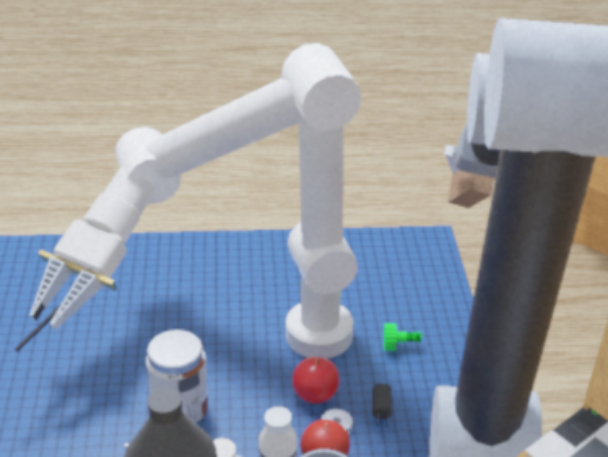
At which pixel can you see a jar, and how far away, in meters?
(179, 369), 1.199 meters

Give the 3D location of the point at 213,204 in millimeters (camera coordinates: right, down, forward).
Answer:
(-245, -66, 2705)

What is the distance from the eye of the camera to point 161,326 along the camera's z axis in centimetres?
141.8

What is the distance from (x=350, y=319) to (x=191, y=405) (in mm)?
271

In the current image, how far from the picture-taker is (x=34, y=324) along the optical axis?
1.417 m

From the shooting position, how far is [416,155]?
2.930 meters

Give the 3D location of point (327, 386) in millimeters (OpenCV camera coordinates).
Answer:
(31, 206, 1269)

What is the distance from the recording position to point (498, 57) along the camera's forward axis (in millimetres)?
775

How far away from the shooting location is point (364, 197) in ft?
9.011

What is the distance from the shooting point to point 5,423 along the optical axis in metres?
1.266

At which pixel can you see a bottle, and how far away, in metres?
(277, 454), 1.121 metres

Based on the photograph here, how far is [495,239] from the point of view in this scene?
2.868 feet

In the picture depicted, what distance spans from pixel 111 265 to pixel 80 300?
0.191ft

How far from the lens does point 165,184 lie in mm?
1319
